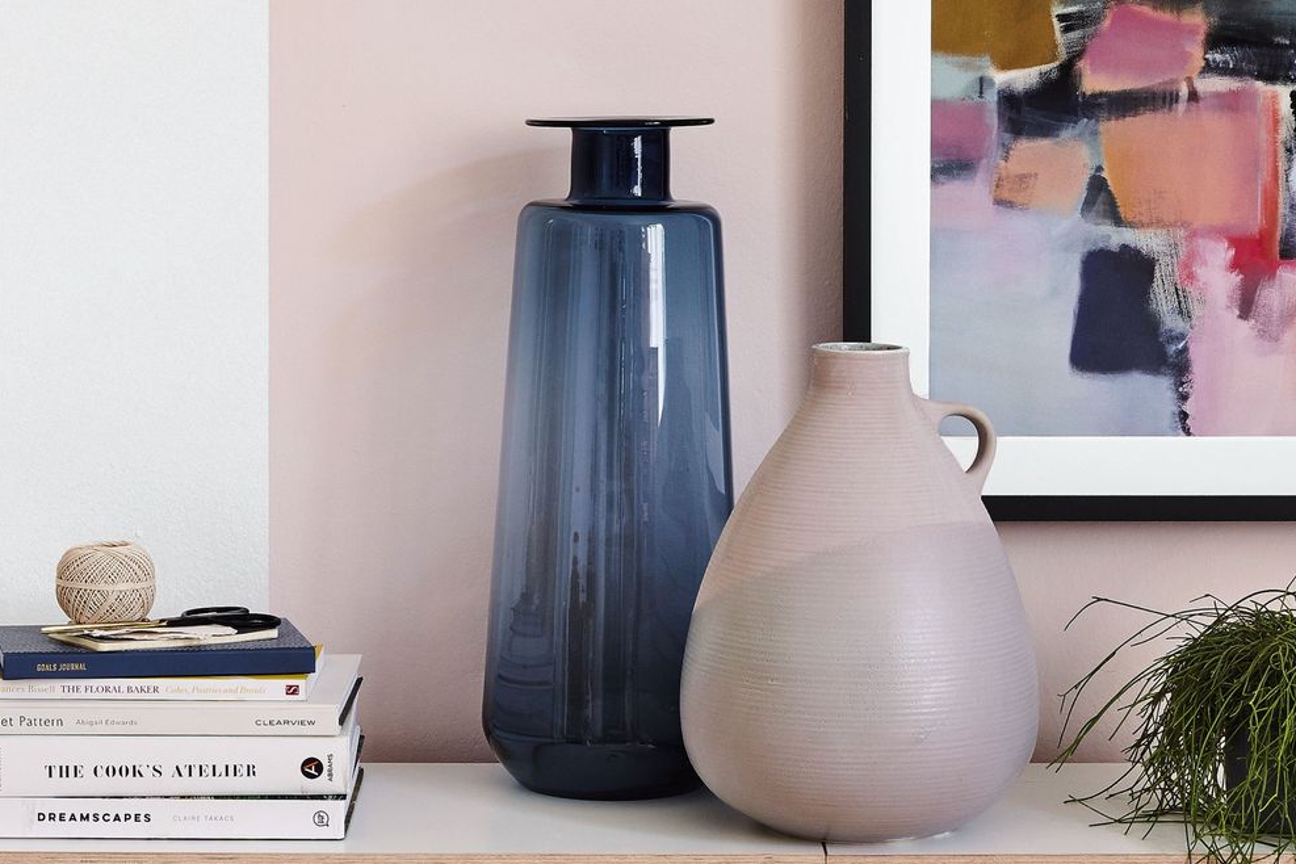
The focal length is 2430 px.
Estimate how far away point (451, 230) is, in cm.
180.2
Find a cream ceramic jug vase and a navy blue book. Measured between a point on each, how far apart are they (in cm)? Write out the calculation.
Cream ceramic jug vase: at (860, 623), depth ~ 152.6 cm
Navy blue book: at (149, 662), depth ~ 160.1 cm
Difference in the image plane ~ 46.5 cm
Depth difference = 160.1 - 152.6 = 7.5 cm
Total distance = sqrt(difference in the image plane**2 + depth difference**2) = sqrt(46.5**2 + 7.5**2) = 47.1 cm
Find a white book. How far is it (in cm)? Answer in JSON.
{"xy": [137, 816], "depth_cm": 158.4}
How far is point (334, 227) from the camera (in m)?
1.799
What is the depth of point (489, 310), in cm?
180.8
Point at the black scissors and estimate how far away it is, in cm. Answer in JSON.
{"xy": [185, 621], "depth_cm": 166.3}
